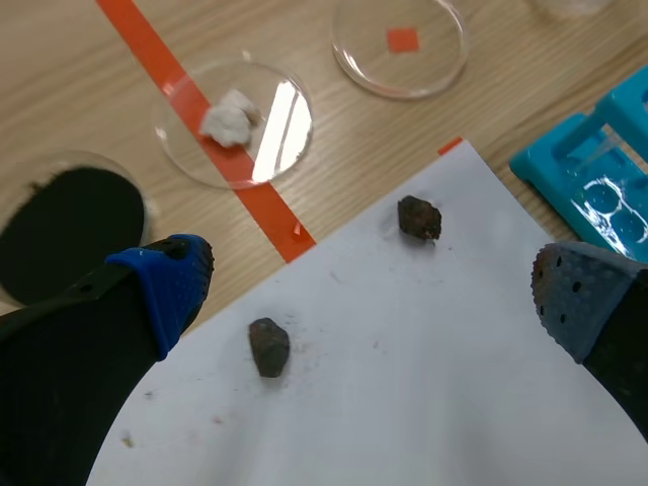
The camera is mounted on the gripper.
- Of point (x=372, y=100) and the white paper sheet at pixel (x=405, y=385), which is a longer way from the camera?
(a) the white paper sheet at pixel (x=405, y=385) (b) point (x=372, y=100)
- b
- Point (x=44, y=400) and point (x=403, y=31): how much farther off is the second one?
(a) 31.4 centimeters (b) 46.7 centimeters (c) 14.1 centimeters (d) 21.0 centimeters
- d
- Which one is closer to the lens, point (x=407, y=187) or point (x=368, y=457), in this image?
(a) point (x=407, y=187) (b) point (x=368, y=457)
- b
- Depth estimate for the black-filled dish at pixel (x=66, y=224), please.
(a) 39.1 centimeters (b) 21.5 centimeters
- b
- Depth of point (x=91, y=193) from the viewer?
(a) 12.8 centimeters (b) 22.1 centimeters (c) 66.1 centimeters (d) 38.2 centimeters
- b
- Next, the distance between the black-filled dish at pixel (x=66, y=224) and point (x=372, y=100).
(a) 8.9 centimeters (b) 19.4 centimeters (c) 4.1 centimeters (d) 41.9 centimeters
- b
- Distance of point (x=222, y=68) from the lens?
(a) 4.6 centimeters (b) 8.1 centimeters (c) 25.4 centimeters (d) 14.3 centimeters
- c
